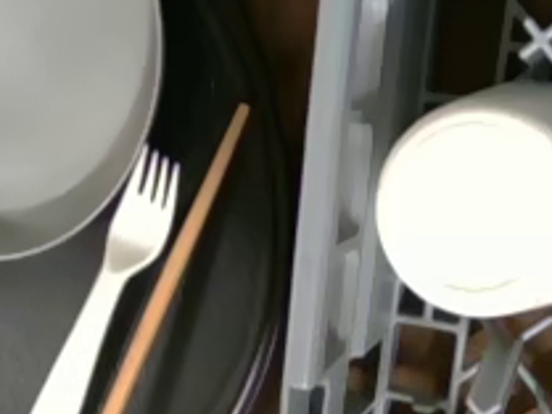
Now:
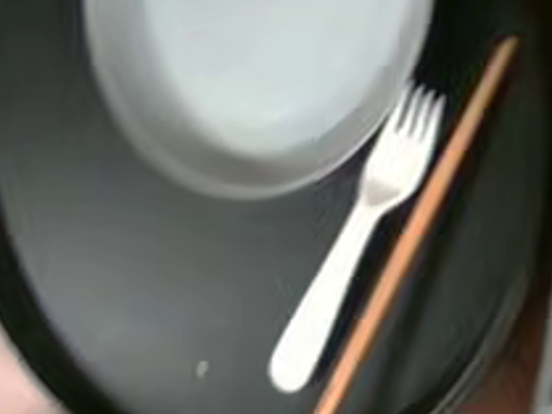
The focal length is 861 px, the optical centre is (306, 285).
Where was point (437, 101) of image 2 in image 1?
[173, 167]
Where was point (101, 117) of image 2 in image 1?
out of view
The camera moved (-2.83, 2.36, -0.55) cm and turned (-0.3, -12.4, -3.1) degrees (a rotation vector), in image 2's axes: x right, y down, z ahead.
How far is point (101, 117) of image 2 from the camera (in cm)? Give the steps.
In image 1: out of view, so can't triangulate
Depth by eye ≈ 46.9 cm
